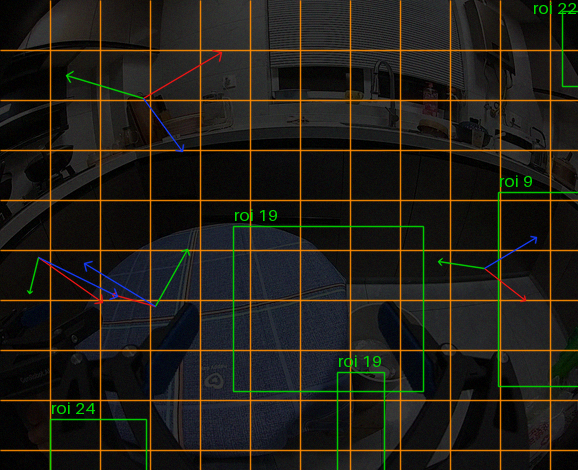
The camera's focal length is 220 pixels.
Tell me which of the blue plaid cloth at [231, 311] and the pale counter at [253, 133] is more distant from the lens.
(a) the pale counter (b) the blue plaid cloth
a
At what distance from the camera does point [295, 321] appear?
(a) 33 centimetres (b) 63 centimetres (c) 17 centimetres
a
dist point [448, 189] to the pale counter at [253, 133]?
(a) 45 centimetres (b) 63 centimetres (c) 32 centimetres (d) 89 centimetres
d
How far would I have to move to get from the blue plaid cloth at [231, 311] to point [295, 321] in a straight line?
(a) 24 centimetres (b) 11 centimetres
b
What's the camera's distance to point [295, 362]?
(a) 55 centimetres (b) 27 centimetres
b
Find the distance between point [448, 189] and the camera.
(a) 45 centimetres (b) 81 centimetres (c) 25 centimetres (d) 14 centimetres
b
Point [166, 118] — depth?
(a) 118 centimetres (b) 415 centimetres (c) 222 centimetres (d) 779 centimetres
a
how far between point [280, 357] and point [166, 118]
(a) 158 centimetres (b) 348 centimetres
a
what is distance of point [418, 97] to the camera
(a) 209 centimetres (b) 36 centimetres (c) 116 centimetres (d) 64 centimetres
c
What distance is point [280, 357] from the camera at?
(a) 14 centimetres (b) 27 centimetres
b
